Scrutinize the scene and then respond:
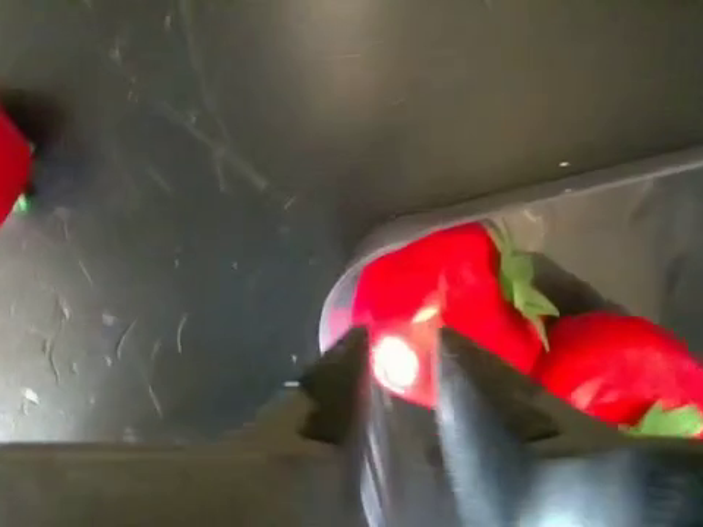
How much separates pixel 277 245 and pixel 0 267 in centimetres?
12.0

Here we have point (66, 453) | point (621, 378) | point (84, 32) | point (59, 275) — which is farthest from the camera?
point (59, 275)

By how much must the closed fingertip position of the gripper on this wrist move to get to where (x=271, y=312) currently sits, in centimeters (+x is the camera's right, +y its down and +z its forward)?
(-4.8, 0.2, 10.2)

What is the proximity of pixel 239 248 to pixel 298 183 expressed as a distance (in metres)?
0.04

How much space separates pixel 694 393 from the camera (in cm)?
14.5

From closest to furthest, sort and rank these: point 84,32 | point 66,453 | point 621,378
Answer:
point 66,453 → point 621,378 → point 84,32

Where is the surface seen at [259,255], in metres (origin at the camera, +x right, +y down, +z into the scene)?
(-0.039, -0.003, 0.206)

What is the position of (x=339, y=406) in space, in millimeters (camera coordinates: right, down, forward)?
(-2, 20, 68)

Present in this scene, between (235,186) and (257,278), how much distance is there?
4.0 centimetres

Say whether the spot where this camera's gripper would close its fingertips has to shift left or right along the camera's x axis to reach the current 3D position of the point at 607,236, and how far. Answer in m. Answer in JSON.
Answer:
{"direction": "right", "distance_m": 0.099}

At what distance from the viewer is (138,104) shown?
0.628 ft

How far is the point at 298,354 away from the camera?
0.22 meters

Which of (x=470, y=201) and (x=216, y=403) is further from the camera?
(x=216, y=403)

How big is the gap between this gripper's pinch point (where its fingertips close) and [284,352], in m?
0.12

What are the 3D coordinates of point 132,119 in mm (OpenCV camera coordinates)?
(-88, -58, 193)

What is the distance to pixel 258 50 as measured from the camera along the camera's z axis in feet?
0.61

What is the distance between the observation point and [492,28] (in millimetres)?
185

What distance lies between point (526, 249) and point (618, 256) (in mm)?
42

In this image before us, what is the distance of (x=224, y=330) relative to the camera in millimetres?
213

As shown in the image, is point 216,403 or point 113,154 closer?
point 113,154

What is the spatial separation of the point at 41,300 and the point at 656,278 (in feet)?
0.90

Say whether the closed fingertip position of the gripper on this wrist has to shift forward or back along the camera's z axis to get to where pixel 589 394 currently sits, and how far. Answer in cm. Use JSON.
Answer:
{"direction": "forward", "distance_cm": 3.3}

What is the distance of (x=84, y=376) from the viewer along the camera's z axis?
0.22m

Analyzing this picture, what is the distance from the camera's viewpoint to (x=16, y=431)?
8.81 inches

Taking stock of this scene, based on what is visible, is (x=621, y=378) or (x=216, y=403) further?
(x=216, y=403)

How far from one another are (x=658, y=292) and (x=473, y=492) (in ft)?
0.59

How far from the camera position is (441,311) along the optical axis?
138 millimetres
